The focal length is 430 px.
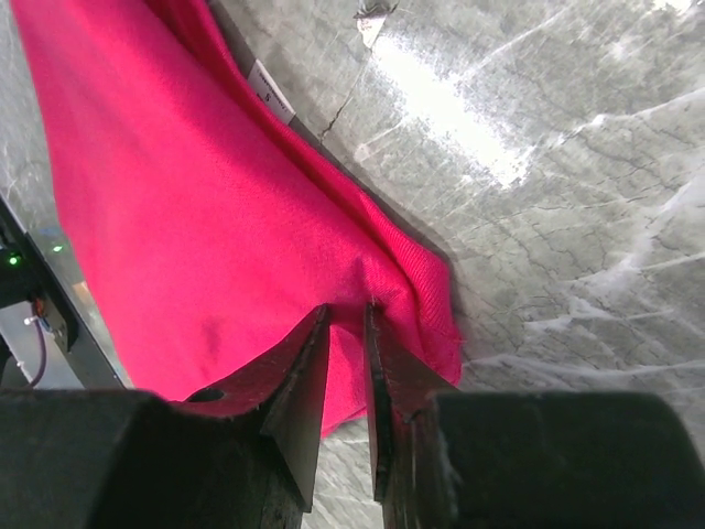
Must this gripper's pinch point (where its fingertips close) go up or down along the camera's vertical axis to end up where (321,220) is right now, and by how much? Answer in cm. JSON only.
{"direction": "up", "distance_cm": 3.2}

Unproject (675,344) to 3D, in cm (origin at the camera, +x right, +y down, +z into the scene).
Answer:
(7.3, 1.9, 9.9)

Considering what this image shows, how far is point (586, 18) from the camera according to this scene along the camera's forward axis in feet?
0.295

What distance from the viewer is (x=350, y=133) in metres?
0.140

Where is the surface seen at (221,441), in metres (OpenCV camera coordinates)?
(-0.015, 0.020, 0.047)

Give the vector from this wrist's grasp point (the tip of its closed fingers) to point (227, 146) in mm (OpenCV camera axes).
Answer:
(-41, -59, 0)

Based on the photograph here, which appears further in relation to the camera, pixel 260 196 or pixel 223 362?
pixel 223 362

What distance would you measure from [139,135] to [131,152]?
0.019m

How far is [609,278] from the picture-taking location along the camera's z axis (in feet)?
0.341

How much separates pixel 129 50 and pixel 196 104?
0.110ft

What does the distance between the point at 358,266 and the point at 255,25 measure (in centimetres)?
9.2

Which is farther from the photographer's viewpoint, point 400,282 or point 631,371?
point 400,282

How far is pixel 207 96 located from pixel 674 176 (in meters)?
0.141

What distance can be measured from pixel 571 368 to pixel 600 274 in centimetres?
2.9

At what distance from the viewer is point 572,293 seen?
0.111 m

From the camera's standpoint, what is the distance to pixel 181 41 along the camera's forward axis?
0.161m

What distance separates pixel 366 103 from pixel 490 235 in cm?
5.5

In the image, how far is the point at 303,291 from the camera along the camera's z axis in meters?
0.155

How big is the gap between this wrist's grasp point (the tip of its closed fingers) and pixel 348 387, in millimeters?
31

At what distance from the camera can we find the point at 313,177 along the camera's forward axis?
0.492ft

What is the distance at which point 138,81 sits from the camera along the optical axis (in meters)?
0.157

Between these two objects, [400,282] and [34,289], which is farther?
[34,289]

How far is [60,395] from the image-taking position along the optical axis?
3.4 cm

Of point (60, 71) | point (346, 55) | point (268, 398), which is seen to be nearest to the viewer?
point (268, 398)

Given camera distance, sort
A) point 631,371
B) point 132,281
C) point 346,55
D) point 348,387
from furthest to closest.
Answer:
point 132,281, point 348,387, point 346,55, point 631,371

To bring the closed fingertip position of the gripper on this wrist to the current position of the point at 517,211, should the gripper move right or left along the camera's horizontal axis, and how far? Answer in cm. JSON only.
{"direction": "right", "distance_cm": 4.6}

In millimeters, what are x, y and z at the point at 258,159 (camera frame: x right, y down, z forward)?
(-35, -35, 149)
